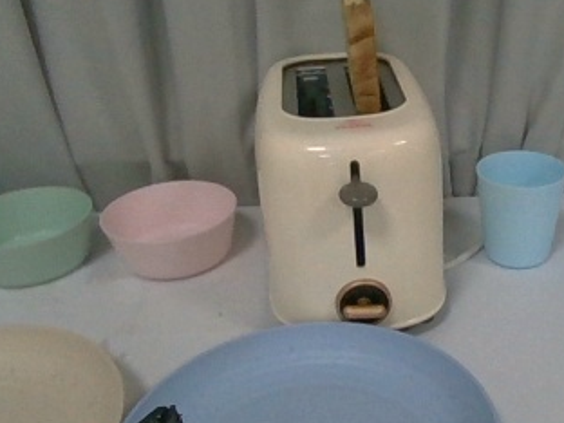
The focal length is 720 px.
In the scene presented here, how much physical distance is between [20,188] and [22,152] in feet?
0.14

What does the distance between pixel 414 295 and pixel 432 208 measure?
66 millimetres

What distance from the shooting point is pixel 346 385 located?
486 mm

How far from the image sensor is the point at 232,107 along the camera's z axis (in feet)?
2.25

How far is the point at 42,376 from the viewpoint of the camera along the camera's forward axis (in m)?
0.53

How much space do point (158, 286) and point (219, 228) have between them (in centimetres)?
7.2

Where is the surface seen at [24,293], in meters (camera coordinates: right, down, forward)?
(-0.217, 0.071, 0.646)

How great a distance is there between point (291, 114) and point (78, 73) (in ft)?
0.87

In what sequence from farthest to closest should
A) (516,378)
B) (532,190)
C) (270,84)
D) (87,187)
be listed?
(87,187) → (270,84) → (532,190) → (516,378)

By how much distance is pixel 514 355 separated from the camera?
501mm

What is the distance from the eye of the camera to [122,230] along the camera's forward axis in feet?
2.25

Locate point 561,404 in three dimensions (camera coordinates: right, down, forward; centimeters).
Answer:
(18.4, 12.7, 45.0)

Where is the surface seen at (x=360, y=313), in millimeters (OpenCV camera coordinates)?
(56, 72, 503)

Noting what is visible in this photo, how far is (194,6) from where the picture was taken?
633mm

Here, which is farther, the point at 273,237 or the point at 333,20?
the point at 333,20

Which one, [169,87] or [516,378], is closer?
[516,378]

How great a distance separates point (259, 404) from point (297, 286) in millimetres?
86

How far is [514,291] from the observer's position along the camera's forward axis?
570 mm

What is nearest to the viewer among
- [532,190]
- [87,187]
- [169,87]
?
[532,190]

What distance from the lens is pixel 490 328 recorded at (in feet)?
1.75

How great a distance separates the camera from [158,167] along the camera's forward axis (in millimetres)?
727

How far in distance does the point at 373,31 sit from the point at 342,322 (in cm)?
20.8

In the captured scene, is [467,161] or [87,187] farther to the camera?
[87,187]
